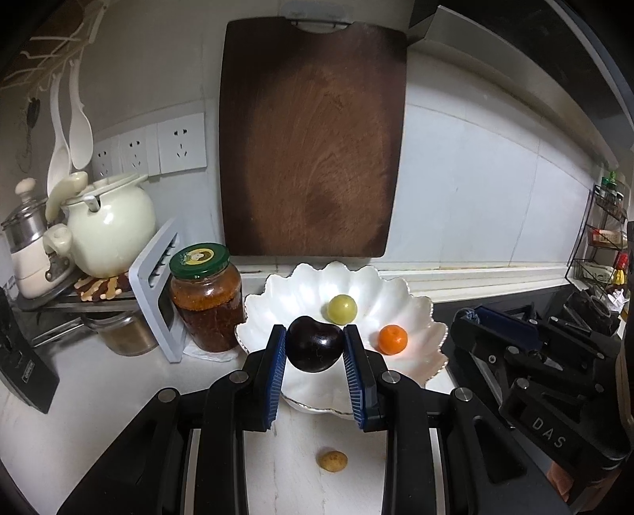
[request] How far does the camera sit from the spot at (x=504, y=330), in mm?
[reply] 123 mm.
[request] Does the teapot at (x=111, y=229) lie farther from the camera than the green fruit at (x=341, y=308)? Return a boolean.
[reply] False
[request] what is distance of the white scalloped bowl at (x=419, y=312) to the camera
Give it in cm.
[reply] 35.3 cm.
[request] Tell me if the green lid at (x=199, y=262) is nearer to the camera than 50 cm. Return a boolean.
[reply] True
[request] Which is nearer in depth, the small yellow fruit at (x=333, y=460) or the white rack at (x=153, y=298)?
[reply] The small yellow fruit.
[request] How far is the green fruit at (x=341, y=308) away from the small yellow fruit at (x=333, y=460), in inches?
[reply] 8.9 in.
